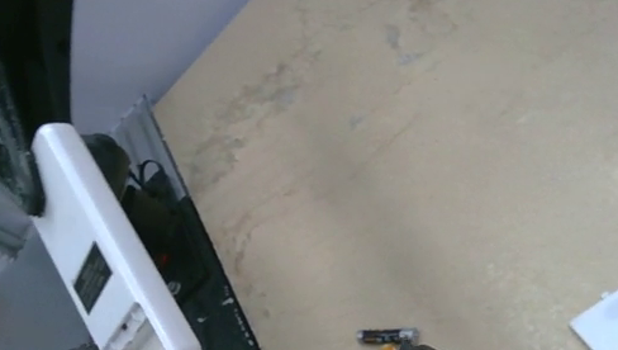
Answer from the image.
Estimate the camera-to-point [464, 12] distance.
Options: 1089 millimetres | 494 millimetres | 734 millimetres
494 millimetres
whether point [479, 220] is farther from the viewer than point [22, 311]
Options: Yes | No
No
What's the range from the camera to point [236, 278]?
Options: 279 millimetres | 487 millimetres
487 millimetres
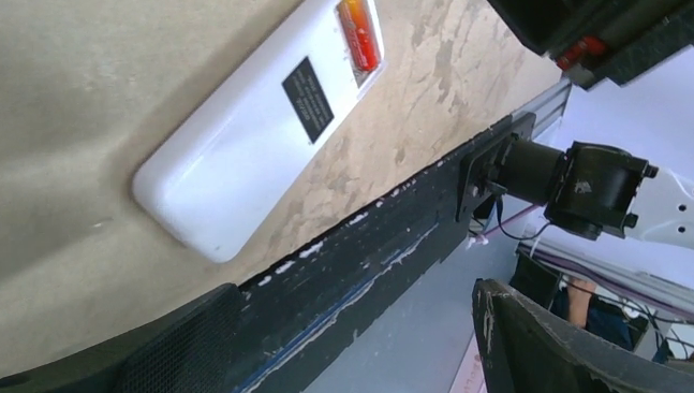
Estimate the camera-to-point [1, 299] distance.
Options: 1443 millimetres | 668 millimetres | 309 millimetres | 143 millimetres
143 millimetres
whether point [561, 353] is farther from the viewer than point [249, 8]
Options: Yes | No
No
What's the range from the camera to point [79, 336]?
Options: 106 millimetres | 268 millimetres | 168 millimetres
168 millimetres
